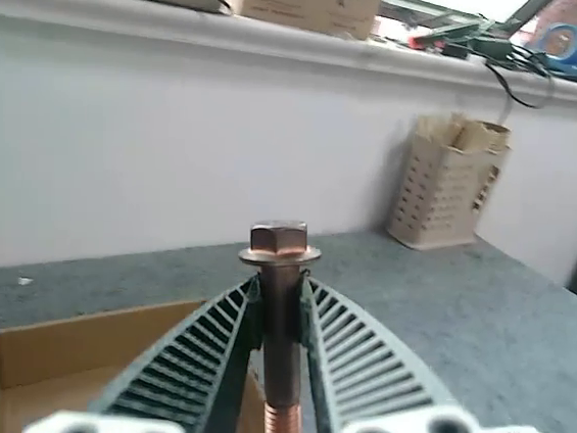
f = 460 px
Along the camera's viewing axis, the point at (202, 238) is 0.574 metres out.
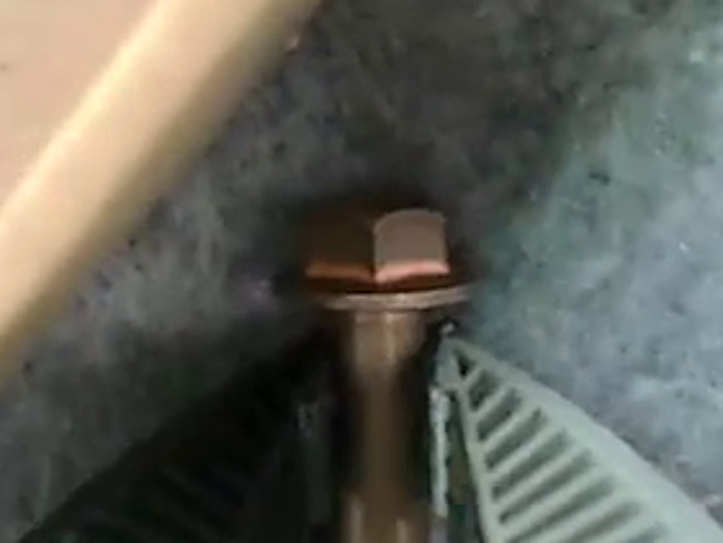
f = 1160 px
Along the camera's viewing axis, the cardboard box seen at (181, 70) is 0.069 metres out.
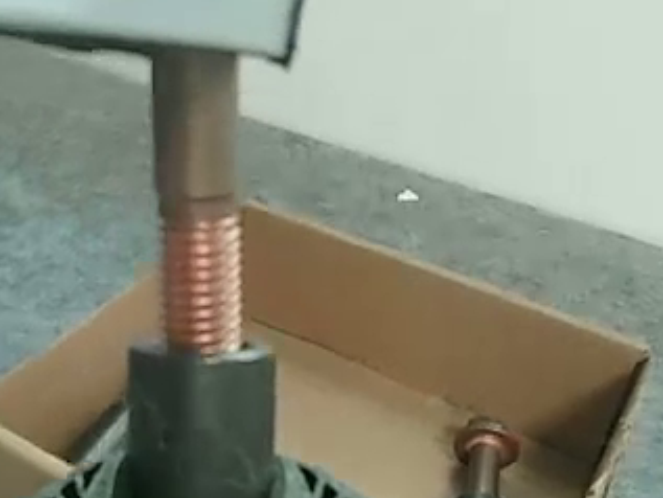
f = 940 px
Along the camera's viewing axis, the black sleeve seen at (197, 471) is 0.109 metres out.
